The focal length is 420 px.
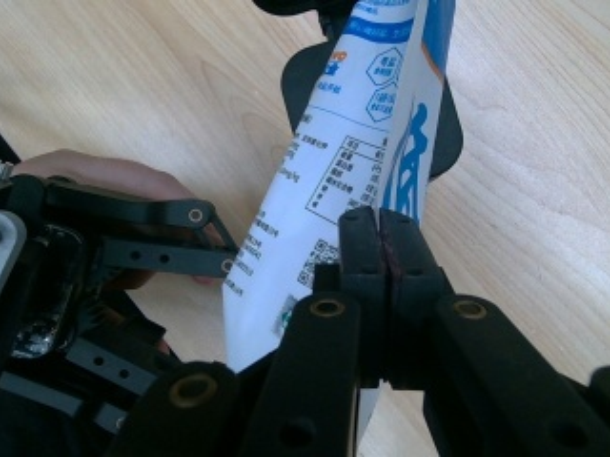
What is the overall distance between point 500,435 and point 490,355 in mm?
13

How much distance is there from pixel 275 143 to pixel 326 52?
0.312 ft

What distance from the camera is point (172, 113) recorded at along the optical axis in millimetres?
284

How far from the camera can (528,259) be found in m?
0.249

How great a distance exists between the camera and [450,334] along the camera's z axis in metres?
0.065

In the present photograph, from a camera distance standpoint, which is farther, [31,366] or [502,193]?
[502,193]

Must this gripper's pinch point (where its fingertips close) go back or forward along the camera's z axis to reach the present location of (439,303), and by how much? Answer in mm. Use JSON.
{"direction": "back", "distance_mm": 37}

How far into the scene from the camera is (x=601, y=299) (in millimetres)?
243

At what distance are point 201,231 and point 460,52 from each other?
20.3 centimetres

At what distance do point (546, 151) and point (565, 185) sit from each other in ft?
0.081

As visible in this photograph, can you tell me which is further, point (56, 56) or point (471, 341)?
point (56, 56)

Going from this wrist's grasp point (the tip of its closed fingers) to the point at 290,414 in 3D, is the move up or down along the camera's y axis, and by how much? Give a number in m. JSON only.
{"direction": "down", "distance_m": 0.016}

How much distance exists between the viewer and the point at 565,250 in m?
0.246

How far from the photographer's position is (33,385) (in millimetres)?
154

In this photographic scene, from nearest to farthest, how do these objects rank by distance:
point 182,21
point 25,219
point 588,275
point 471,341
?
point 471,341
point 25,219
point 588,275
point 182,21

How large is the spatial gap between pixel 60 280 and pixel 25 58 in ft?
0.751

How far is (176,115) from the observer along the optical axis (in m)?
0.284

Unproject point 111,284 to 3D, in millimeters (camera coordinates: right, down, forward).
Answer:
(-81, 24, 182)

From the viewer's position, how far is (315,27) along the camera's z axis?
271 millimetres

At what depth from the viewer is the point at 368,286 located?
79mm

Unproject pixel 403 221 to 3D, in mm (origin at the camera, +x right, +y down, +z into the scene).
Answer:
(26, -2, 106)

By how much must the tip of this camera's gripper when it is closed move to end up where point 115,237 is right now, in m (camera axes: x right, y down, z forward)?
(-0.087, -0.003, 0.046)

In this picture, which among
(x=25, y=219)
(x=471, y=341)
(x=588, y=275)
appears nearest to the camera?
(x=471, y=341)

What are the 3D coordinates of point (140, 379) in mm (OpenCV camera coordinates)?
(-61, 57, 160)

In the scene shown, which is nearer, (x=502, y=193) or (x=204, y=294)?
(x=502, y=193)

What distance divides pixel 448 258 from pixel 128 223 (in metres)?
0.185

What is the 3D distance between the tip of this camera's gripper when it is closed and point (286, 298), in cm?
4.0
